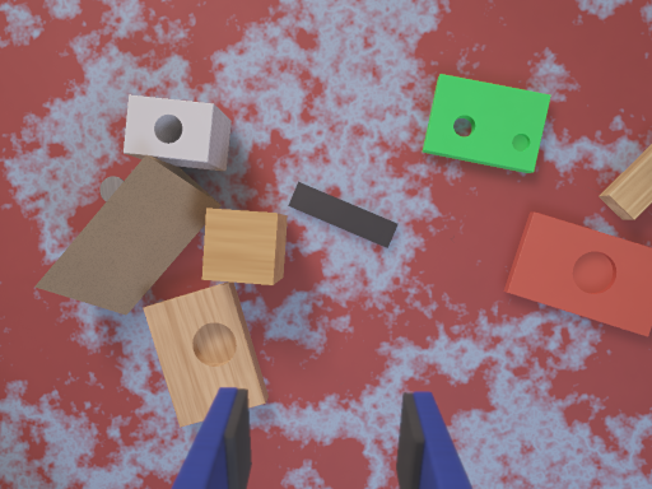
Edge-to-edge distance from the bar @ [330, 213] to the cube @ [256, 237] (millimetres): 7
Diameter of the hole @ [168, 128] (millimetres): 21
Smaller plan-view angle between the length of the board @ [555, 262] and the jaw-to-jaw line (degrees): 16
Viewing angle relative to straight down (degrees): 3
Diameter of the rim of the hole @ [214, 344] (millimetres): 36
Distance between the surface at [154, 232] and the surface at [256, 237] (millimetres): 90
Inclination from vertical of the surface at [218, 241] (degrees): 90
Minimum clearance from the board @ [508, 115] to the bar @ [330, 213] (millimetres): 61
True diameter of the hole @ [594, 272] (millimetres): 33
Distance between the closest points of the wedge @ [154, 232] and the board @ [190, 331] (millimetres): 10
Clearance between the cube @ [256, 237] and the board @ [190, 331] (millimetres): 6
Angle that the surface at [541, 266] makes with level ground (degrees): 0
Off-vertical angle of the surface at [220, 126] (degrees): 0
